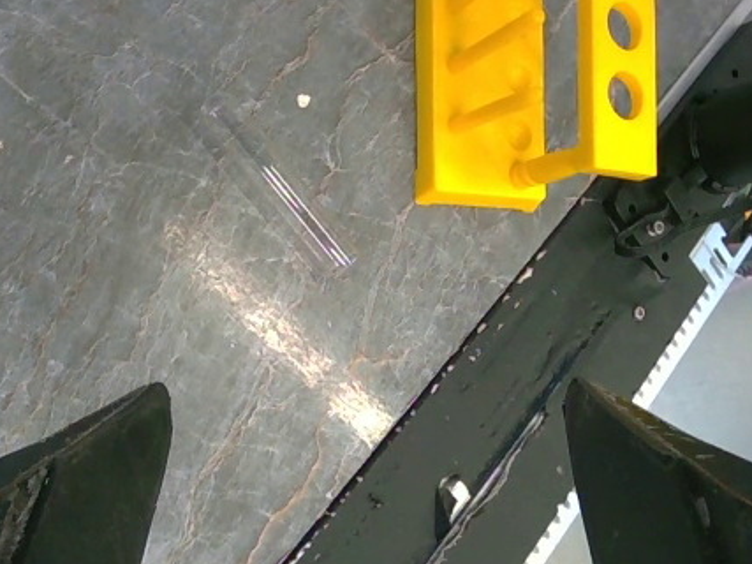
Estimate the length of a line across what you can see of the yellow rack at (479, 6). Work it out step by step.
Real size ≈ 11.6 cm
Edge pixels: (418, 49), (654, 49)
Size in pixels = 654 − 418 = 236 px
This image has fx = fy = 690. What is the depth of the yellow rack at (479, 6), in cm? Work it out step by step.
Depth = focal length × real size ÷ size in pixels = 690 × 11.6 ÷ 236 = 33.9 cm
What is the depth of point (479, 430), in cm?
38.0
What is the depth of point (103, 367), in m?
0.29
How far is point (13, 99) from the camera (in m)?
0.28
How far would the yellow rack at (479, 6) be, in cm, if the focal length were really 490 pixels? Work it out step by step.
Depth = focal length × real size ÷ size in pixels = 490 × 11.6 ÷ 236 = 24.1 cm
